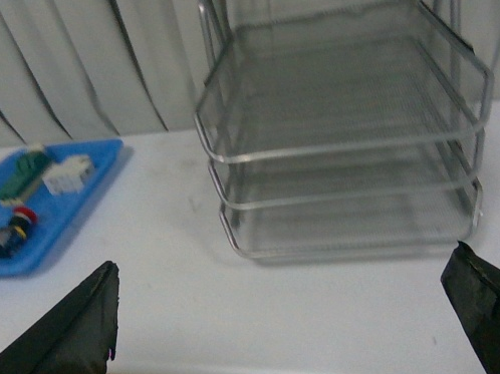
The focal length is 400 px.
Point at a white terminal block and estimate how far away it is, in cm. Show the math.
Pixel: (64, 177)
Endpoints: (47, 187), (92, 165)
Size in pixels = √((92 - 47)² + (187 - 165)²) = 50 px
Physical size ≈ 9.0 cm
Depth = focal length × physical size / size in pixels = 400 × 9.0 / 50 = 72.0 cm
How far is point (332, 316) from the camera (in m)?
0.401
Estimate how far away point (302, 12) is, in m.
0.613
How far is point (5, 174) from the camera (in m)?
0.779
